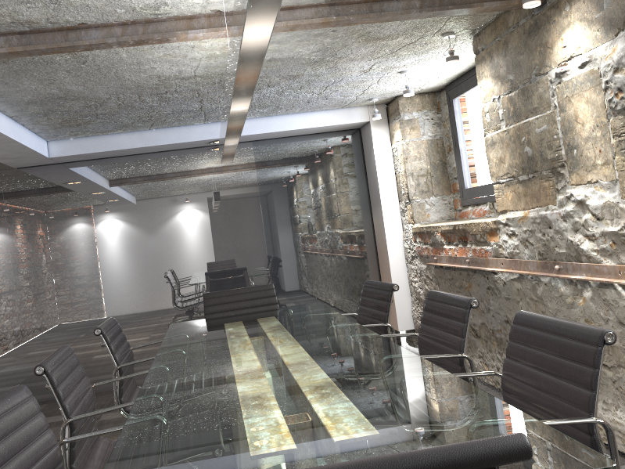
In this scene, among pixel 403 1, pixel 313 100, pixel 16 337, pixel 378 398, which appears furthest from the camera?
pixel 16 337

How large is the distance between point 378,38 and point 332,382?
2.35 m

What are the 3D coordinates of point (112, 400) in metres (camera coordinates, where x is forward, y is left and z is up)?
(5.61, 1.62, -1.34)

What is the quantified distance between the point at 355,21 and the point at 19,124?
2767 mm

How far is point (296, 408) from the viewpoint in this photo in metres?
1.80

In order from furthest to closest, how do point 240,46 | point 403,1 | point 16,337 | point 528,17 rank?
point 16,337 > point 528,17 > point 403,1 > point 240,46

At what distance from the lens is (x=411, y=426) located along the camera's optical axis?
5.01 ft

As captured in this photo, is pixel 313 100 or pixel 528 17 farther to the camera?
pixel 313 100

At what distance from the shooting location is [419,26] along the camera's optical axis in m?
3.66

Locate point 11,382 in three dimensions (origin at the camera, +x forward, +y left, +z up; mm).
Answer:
(5886, 2566, -1259)

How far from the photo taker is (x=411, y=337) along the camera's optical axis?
6.10 m

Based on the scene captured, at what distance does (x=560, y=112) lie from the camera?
3.20 meters

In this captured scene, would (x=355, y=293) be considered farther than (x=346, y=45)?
Yes

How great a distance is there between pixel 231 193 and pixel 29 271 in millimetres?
1858

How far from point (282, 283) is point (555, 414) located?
4.52 metres

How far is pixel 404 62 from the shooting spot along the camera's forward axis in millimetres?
4473

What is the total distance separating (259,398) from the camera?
196 cm

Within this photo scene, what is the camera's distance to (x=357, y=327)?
304 cm

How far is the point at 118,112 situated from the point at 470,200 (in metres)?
2.70

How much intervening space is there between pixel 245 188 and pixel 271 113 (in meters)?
0.82

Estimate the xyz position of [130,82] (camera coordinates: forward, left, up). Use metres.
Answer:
(4.01, 1.07, 0.89)

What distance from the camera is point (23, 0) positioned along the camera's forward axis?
8.33ft

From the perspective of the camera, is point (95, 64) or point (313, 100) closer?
point (95, 64)
